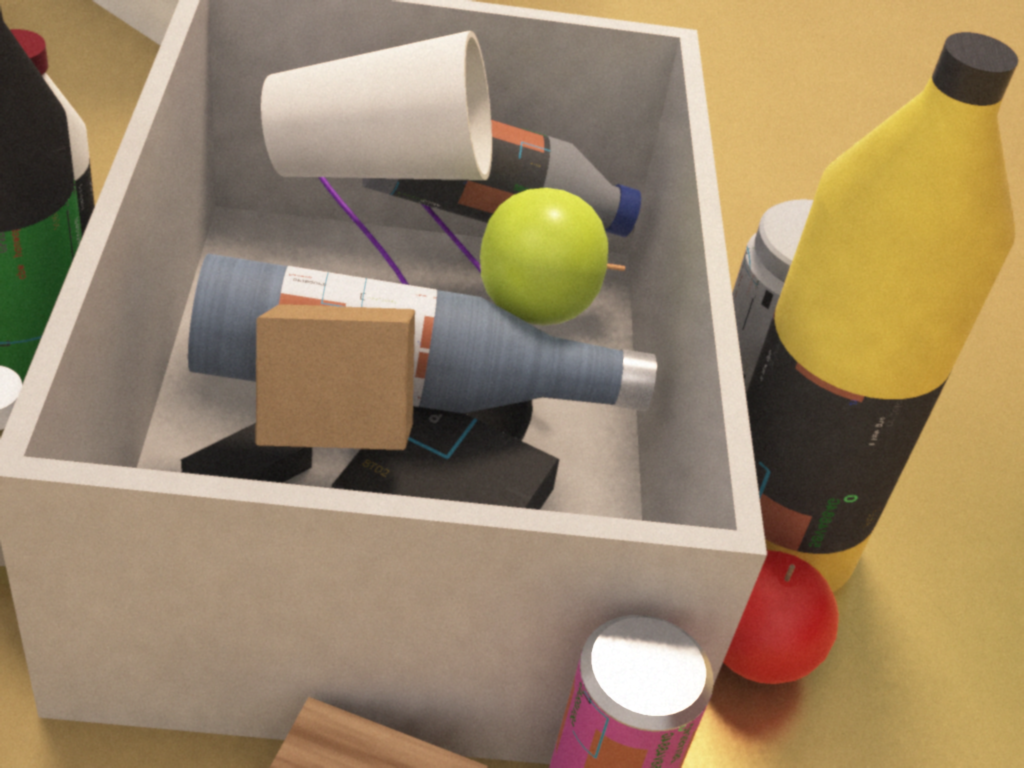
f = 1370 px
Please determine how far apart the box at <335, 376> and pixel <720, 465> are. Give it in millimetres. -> 172 mm
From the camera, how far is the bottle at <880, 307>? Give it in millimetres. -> 595 mm
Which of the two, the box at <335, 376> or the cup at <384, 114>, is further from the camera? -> the cup
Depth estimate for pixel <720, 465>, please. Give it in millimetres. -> 583 mm
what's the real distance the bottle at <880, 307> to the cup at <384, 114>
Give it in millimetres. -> 269 mm
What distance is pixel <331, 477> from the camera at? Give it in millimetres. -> 754 mm
